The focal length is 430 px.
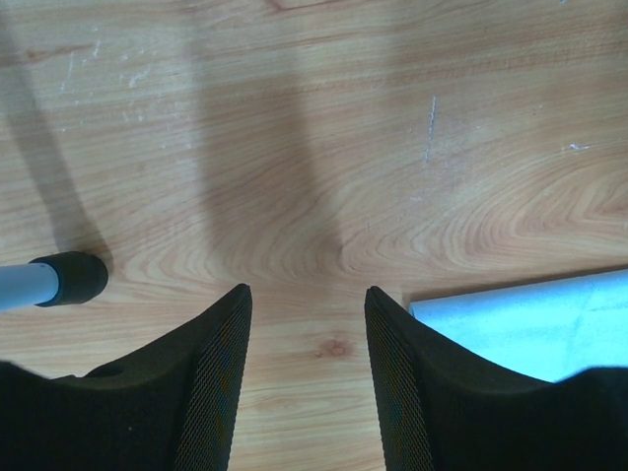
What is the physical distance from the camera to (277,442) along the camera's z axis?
0.224 metres

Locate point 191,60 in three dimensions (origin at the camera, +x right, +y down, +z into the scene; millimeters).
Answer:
(-39, -55, 133)

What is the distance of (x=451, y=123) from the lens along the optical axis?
0.485 feet

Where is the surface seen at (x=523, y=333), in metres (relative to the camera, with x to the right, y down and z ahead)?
(0.095, 0.045, 0.194)

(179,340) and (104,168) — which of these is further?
(104,168)

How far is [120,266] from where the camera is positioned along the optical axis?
16.8cm

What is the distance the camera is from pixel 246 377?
20.0cm

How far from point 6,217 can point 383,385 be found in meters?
0.147

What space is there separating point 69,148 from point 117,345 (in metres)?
0.090

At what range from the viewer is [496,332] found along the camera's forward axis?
0.634ft

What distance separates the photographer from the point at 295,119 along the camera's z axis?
144 mm

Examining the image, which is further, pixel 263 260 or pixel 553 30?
pixel 263 260

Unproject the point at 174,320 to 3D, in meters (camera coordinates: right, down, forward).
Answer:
(-0.060, 0.037, 0.182)

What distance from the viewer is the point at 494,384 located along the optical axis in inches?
2.59

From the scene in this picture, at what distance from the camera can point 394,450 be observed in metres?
0.094

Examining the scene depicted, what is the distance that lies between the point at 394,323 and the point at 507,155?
8.7cm

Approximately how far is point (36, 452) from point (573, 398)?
0.159 ft

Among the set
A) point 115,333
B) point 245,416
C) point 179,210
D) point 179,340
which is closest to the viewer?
point 179,340

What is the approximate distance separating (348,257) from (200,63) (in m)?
0.089

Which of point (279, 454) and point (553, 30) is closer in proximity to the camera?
point (553, 30)

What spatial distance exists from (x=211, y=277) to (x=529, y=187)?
0.128 metres

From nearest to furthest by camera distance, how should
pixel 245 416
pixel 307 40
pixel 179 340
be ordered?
pixel 179 340
pixel 307 40
pixel 245 416

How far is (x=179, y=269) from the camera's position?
0.170 metres
